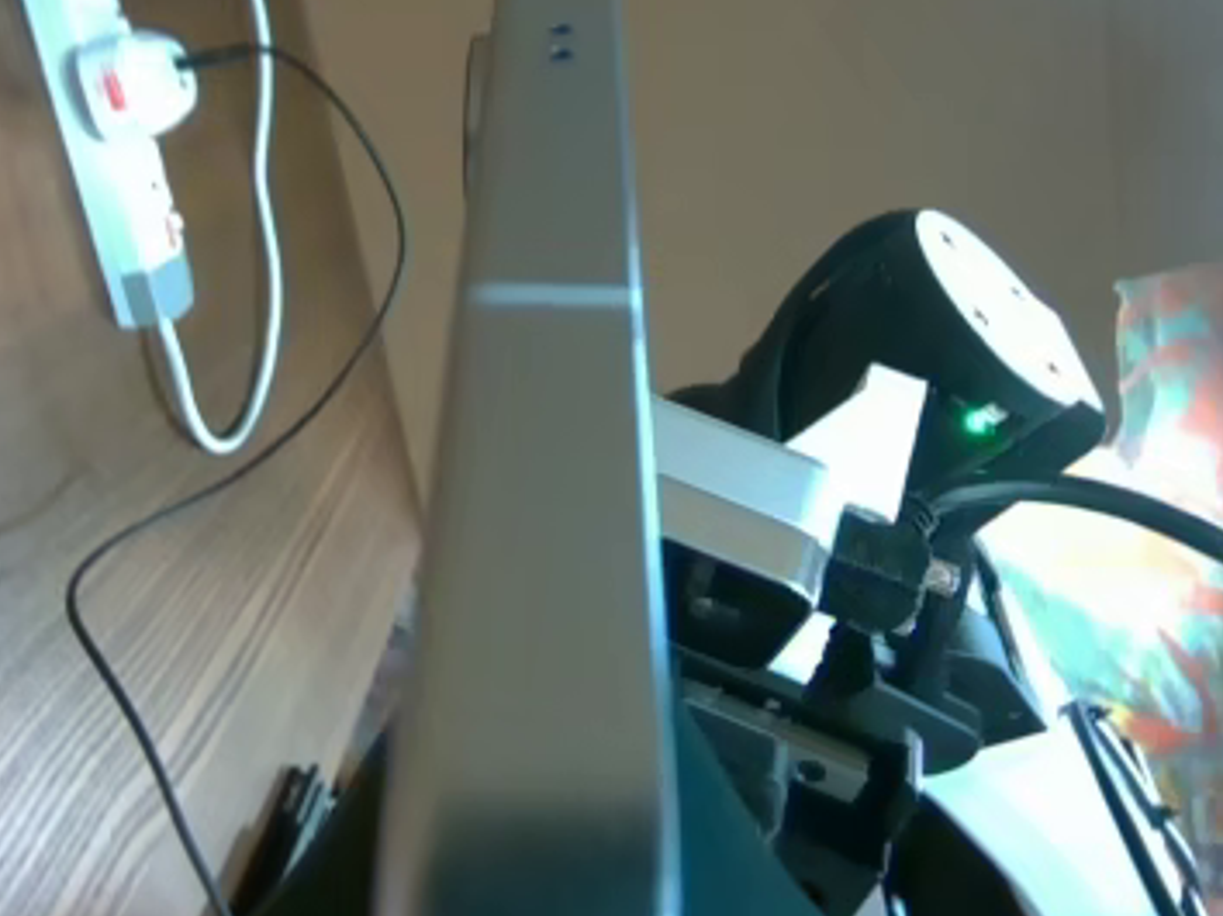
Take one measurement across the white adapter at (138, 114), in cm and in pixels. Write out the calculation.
Physical span ≈ 6.6 cm
Endpoints: (64, 137), (193, 98)
Apparent span = √((193 - 64)² + (137 - 98)²) = 135 px
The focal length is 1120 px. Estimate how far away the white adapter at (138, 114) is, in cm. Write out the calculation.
Distance from the camera = focal length × physical span / apparent span = 1120 × 6.6 / 135 = 54.8 cm
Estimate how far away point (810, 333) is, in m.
0.272
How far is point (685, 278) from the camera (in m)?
0.968
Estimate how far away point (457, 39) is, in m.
0.927
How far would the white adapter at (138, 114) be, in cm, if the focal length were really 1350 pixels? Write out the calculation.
Distance from the camera = focal length × physical span / apparent span = 1350 × 6.6 / 135 = 66.0 cm
